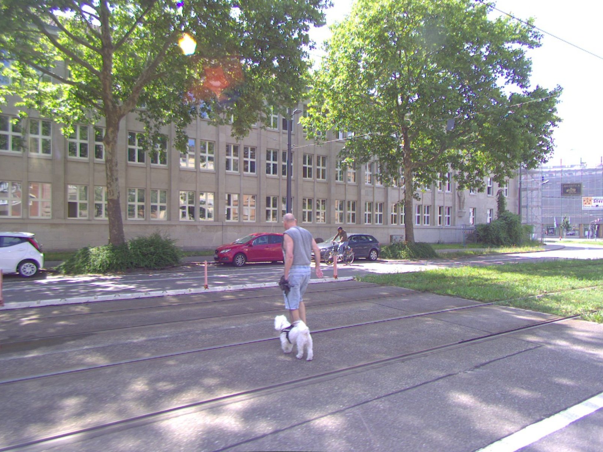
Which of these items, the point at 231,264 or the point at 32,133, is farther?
the point at 32,133

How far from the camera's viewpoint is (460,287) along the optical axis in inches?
340

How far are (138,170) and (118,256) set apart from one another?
38.1 ft

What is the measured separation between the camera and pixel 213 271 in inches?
499

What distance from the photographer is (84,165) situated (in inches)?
861

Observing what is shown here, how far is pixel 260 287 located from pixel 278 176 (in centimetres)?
2071

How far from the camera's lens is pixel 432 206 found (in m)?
38.7

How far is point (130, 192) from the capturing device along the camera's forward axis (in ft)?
77.1

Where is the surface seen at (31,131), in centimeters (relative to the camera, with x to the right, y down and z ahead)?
(-1540, -520, 2053)

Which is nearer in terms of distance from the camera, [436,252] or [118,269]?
[118,269]

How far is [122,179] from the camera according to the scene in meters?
22.7

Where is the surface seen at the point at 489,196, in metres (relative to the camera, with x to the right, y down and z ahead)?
(21.71, -3.28, 44.04)

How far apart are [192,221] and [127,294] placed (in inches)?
689

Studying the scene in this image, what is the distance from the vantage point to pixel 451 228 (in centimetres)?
4018

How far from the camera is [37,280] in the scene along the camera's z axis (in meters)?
10.6

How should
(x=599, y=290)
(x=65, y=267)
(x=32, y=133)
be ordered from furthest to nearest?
(x=32, y=133), (x=65, y=267), (x=599, y=290)

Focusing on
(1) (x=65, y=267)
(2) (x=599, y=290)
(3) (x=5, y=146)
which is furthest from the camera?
(3) (x=5, y=146)

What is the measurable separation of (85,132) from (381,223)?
969 inches

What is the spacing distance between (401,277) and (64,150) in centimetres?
2073

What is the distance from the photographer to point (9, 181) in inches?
788

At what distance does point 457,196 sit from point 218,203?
26.8 m

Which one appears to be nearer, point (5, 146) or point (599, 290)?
point (599, 290)

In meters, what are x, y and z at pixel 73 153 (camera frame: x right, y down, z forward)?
(-13.64, -4.19, 21.59)
